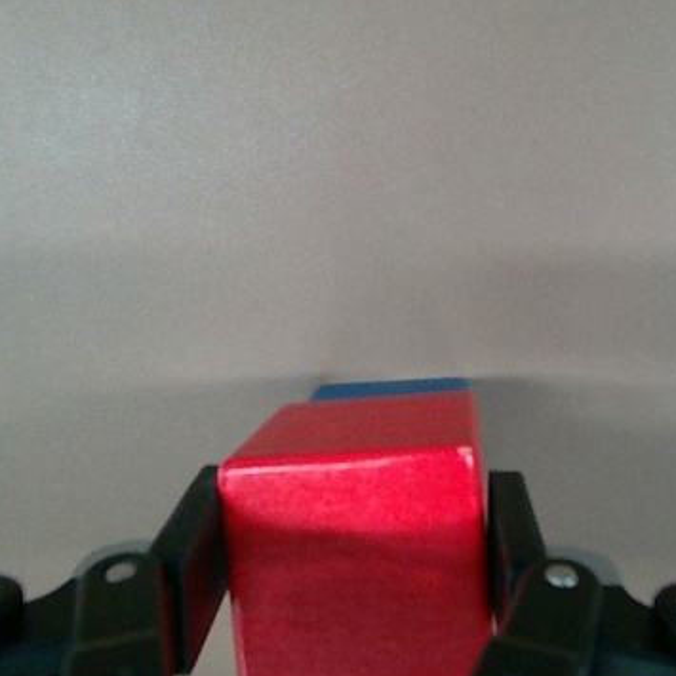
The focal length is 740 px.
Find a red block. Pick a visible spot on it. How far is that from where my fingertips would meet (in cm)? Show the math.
Where the fingertips would meet: pixel (368, 511), depth ~ 16.4 cm
Red block: pixel (355, 497), depth ~ 13.9 cm
Forward = object depth - fingertip depth = 13.9 - 16.4 = -2.5 cm
Right of the fingertips ~ -0.1 cm
Down from the fingertips ~ -1.2 cm
Total distance = sqrt(forward**2 + right**2 + down**2) = sqrt((-2.5)**2 + (-0.1)**2 + (-1.2)**2) = 2.8 cm
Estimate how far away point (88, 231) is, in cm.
23.3
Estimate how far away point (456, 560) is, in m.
0.14
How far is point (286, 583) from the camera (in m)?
0.14
